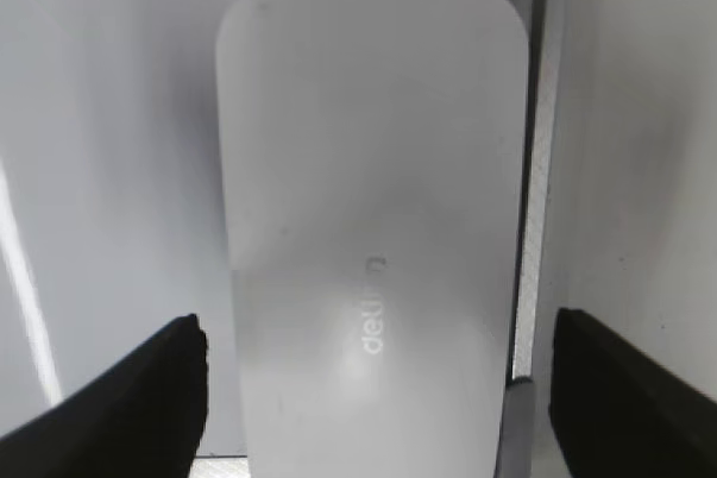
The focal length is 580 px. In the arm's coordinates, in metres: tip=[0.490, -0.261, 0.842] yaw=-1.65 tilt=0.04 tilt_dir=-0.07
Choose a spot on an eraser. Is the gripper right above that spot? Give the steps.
Eraser: at (375, 203)
Spot straight below the gripper: (376, 321)
Gap right in the image ≈ 0.000 m
Gap up in the image ≈ 0.027 m
Image right, in the arm's axes = (cos(yaw), sin(yaw)) = (cos(-1.65), sin(-1.65)) = (-0.079, -0.997)
Image up, in the arm's axes = (-sin(yaw), cos(yaw)) = (0.997, -0.079)
Move = gap right × image right + gap up × image up = 0.000 × (-0.079, -0.997) + 0.027 × (0.997, -0.079) = (0.027, -0.002) m
New position = tip + move = (0.490, -0.261) + (0.027, -0.002) = (0.517, -0.263) m
Distance to move = √(0.027² + (-0.002)²) = 0.027 m
Lined up (within 0.02 m)? 0.027 ≥ 0.02, so no
